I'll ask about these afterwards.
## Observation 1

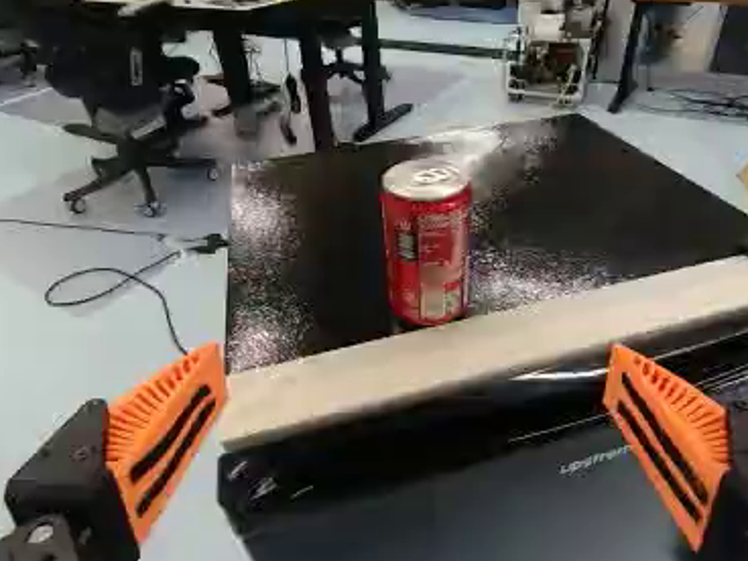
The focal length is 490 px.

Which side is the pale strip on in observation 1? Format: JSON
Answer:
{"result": "right"}
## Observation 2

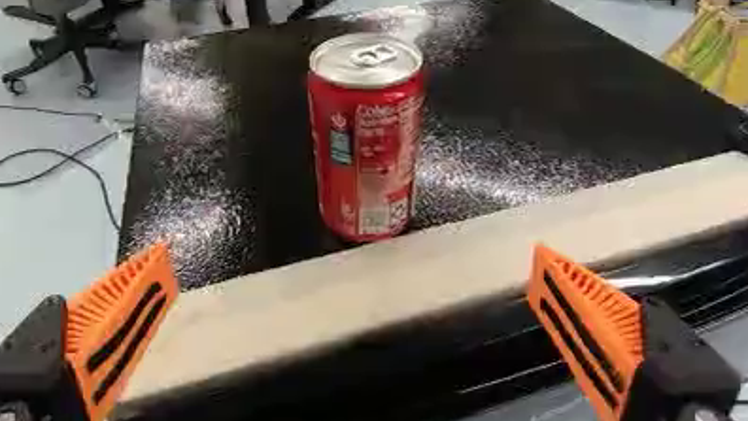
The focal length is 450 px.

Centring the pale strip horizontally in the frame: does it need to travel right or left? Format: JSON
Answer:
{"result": "right"}
